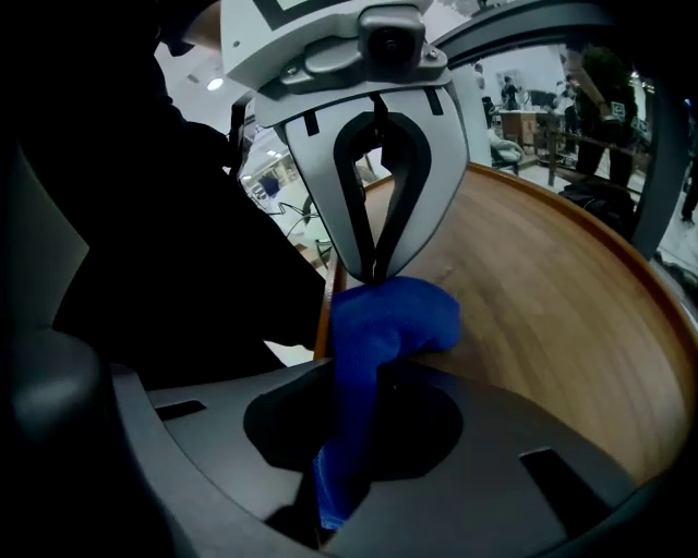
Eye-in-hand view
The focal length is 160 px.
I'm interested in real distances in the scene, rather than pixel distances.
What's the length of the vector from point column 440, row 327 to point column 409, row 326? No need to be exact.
Approximately 2 cm

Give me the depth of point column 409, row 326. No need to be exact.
Approximately 9 cm

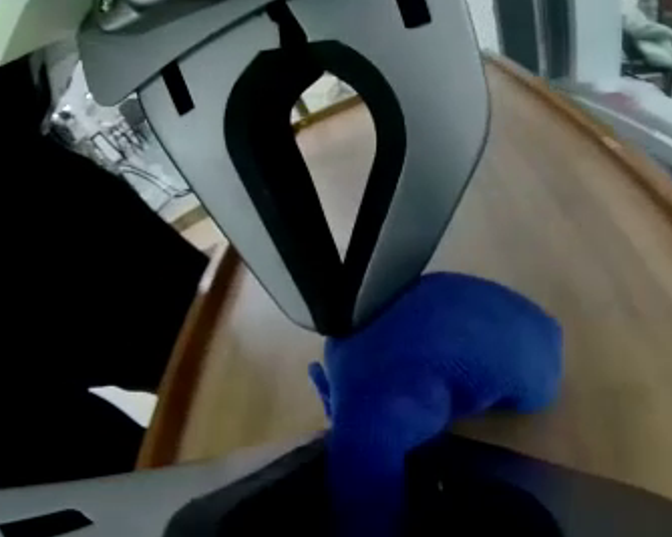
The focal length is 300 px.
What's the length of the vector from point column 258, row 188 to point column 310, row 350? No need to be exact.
Approximately 9 cm

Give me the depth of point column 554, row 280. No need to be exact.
Approximately 11 cm

